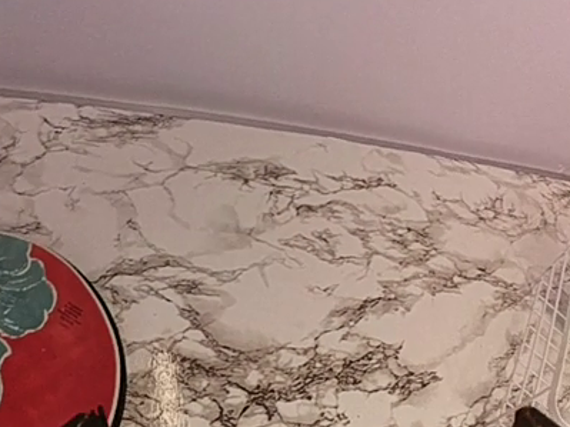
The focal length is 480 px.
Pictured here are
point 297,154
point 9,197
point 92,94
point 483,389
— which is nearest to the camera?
point 9,197

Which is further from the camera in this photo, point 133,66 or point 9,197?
point 133,66

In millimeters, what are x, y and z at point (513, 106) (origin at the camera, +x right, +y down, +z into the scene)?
(344, -160, 658)

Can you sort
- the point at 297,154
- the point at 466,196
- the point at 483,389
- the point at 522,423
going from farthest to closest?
1. the point at 466,196
2. the point at 297,154
3. the point at 483,389
4. the point at 522,423

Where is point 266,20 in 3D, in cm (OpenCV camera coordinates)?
(-2.0, -20.1, 47.6)

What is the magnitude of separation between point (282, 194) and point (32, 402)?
0.33 metres

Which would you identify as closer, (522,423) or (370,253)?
(522,423)

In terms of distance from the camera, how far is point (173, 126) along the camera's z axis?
520mm

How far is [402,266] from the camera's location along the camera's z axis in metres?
0.53

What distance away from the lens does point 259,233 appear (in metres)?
0.48

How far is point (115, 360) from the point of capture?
1.050ft

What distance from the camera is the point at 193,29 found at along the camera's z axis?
1.542 ft

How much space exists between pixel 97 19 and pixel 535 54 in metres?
0.55

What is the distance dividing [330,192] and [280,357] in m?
0.21

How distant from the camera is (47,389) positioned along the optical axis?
0.30 metres

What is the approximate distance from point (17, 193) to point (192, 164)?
0.600ft

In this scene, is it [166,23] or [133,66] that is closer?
[166,23]

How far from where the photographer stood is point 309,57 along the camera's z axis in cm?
53.0

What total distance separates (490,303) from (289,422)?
1.012 feet

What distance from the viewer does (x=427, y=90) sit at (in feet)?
1.98

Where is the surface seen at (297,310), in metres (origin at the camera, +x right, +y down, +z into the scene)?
(0.012, 0.091, 0.448)

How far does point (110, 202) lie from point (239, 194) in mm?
134

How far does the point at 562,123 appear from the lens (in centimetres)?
71.7
